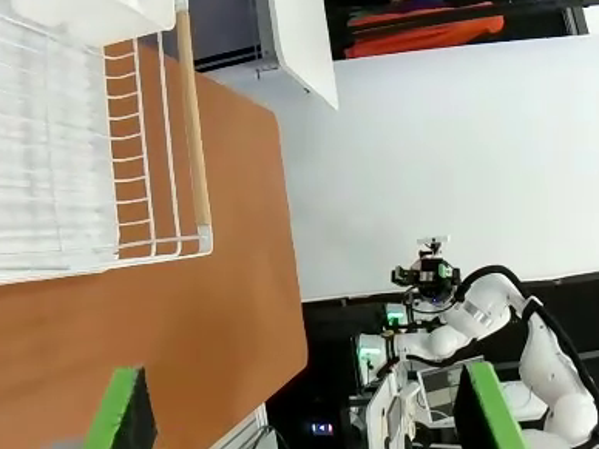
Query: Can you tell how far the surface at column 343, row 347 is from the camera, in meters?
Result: Seen from the camera, the surface at column 343, row 347 lies at a depth of 2.11 m.
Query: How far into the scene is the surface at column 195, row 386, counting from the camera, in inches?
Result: The depth of the surface at column 195, row 386 is 30 in.
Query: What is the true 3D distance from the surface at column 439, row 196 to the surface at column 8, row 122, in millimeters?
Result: Between the surface at column 439, row 196 and the surface at column 8, row 122, the distance is 1603 mm.
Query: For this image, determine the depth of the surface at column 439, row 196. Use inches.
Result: The camera sees the surface at column 439, row 196 at a depth of 75 in.
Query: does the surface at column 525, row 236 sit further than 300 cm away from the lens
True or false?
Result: False
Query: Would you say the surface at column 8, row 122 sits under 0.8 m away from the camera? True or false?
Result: True
